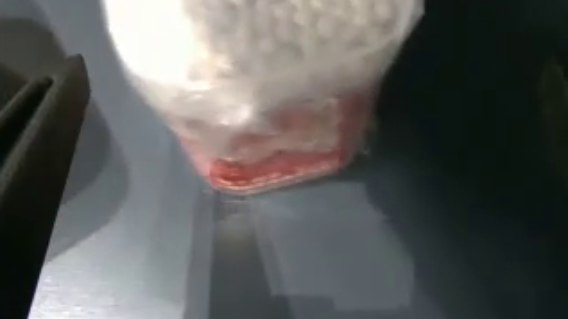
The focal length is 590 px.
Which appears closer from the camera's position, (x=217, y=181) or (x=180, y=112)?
(x=180, y=112)

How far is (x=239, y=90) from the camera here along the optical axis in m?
0.114

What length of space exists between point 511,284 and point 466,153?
40mm

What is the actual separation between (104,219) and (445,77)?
0.386 feet

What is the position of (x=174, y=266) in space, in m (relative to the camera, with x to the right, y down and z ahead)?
(-0.031, 0.031, 0.178)

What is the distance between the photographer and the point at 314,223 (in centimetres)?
18.0

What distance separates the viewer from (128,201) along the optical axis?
184 mm

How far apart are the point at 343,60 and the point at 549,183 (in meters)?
0.105

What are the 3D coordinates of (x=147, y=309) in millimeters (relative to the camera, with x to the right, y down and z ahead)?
(-38, 42, 174)

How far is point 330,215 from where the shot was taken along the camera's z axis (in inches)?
7.12

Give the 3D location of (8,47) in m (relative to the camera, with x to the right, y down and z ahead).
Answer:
(-0.098, -0.040, 0.207)

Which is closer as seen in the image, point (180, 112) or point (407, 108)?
point (180, 112)

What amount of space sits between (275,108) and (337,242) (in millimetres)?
73

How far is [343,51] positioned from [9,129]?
0.060m

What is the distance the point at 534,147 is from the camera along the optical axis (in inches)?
7.42

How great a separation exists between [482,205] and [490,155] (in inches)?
0.65

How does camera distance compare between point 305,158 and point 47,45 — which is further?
point 47,45

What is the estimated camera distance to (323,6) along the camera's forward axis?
4.40 inches

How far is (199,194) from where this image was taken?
183 mm

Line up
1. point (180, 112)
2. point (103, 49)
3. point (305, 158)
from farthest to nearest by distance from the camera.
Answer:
point (103, 49) → point (305, 158) → point (180, 112)

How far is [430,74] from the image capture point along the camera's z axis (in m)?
0.197

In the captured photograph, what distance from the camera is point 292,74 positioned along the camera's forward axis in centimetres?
11.2

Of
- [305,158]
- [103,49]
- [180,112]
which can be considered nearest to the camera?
[180,112]
